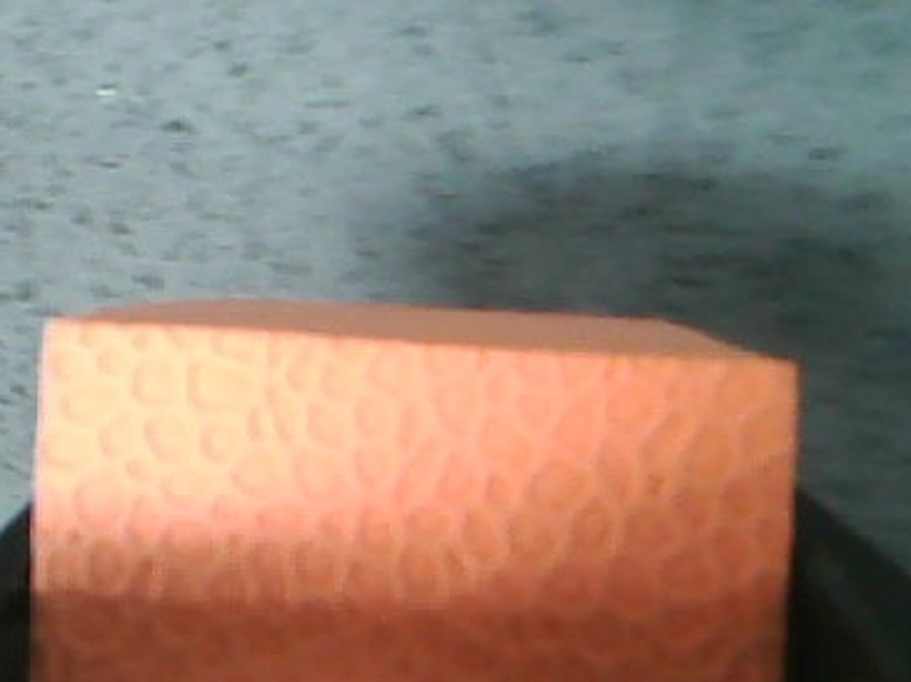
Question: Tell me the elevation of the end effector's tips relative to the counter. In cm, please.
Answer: Approx. 8.8 cm.

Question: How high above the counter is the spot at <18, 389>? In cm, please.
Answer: Approx. 0.0 cm.

